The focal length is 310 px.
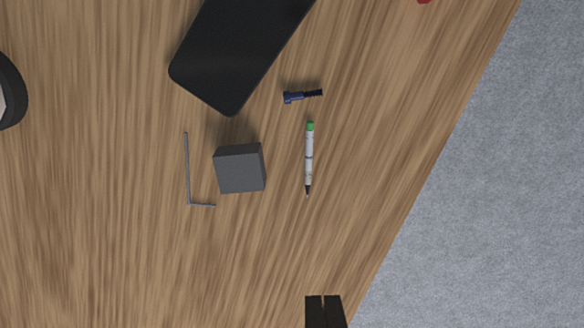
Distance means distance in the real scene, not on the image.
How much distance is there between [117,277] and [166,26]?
31.7cm

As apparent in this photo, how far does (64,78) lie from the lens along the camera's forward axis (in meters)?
0.291

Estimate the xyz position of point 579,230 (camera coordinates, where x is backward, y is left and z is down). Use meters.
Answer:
(-1.379, -1.280, 0.294)

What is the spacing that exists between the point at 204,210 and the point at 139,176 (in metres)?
0.079

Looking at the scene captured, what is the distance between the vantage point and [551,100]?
1.132m

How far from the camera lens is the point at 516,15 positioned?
3.325 ft

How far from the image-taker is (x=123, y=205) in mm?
351

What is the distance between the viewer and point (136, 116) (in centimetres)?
30.6

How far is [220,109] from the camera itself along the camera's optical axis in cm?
29.4

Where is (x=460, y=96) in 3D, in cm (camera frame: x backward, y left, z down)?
(-29.4, -15.9, -6.4)

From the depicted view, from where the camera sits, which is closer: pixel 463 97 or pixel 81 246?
pixel 463 97

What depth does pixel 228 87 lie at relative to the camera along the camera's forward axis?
28.4 centimetres

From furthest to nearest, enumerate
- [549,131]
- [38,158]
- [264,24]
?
[549,131], [38,158], [264,24]

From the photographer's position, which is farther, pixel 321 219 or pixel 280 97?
pixel 321 219

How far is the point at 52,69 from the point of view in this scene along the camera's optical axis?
0.287 m

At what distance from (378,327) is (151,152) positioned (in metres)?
1.728

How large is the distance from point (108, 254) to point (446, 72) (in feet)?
1.408
